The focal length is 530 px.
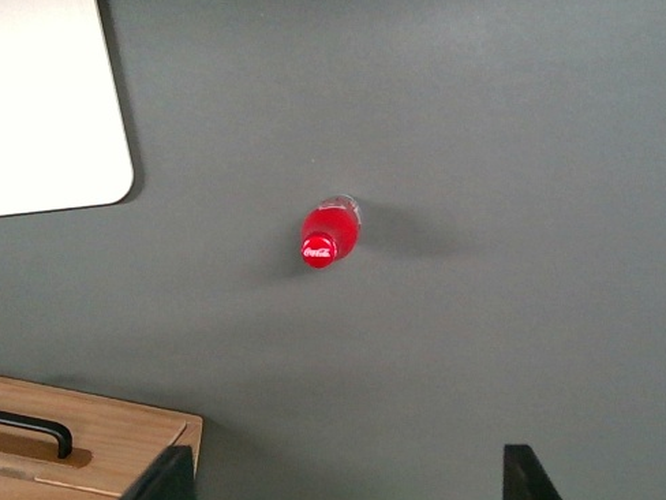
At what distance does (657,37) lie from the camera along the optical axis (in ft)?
1.738

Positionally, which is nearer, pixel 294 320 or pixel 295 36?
pixel 295 36

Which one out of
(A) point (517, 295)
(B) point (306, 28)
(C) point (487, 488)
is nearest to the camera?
(B) point (306, 28)

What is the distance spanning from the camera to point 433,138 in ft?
1.879

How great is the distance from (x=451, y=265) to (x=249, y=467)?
0.364 meters

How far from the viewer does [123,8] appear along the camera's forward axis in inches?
22.60

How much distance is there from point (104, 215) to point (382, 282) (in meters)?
0.326

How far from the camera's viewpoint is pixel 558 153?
56.4cm

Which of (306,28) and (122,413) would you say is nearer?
(306,28)

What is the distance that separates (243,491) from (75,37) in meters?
0.566

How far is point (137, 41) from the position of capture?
579 mm

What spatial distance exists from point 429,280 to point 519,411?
20.5 centimetres

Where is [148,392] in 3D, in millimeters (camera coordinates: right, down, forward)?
(-227, 177, 660)

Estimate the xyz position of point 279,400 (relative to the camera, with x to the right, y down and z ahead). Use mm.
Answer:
(-66, 187, 650)

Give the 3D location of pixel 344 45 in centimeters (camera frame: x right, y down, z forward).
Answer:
(1.3, -21.4, 56.2)

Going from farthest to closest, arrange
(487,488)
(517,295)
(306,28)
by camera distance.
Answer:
(487,488), (517,295), (306,28)

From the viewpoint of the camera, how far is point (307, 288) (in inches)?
24.35

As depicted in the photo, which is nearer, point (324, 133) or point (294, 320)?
point (324, 133)

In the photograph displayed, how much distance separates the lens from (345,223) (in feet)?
1.598

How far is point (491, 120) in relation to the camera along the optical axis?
0.563 meters

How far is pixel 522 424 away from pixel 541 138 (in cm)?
34.7

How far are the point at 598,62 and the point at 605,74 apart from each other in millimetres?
15

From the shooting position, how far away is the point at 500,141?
1.860 feet
